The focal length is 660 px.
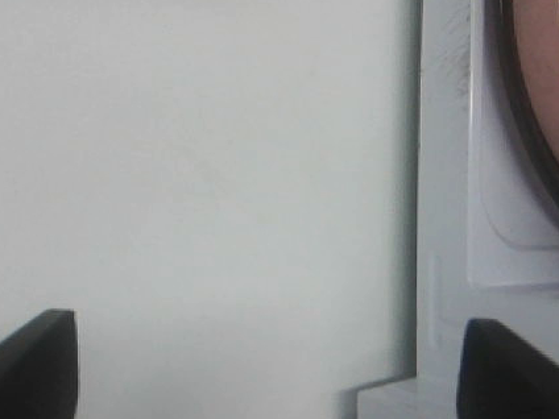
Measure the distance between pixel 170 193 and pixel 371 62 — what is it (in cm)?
11.6

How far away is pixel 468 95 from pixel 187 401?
16.4 cm

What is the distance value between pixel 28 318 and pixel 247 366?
8.8 cm

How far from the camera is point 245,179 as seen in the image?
265 mm

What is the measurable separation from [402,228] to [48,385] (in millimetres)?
229

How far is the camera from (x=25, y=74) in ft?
0.730

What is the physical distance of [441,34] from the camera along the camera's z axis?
0.286 meters

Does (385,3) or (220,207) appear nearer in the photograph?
(220,207)

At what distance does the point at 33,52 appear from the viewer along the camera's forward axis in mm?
224

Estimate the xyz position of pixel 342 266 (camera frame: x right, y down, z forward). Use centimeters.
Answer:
(2.8, 2.5, 29.0)

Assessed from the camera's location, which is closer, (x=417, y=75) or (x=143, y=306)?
(x=143, y=306)

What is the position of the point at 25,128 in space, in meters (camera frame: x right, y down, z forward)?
(-0.085, -0.027, 0.222)

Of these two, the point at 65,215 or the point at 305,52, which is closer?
the point at 65,215

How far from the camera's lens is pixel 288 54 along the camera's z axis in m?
0.278

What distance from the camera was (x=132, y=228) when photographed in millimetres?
239

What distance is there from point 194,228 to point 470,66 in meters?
0.130

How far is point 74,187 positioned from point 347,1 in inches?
5.86

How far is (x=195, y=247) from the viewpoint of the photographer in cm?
25.3

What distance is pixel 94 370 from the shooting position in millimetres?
231

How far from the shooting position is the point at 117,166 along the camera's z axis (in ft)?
0.779

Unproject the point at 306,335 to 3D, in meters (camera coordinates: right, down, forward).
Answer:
(0.011, 0.053, 0.281)
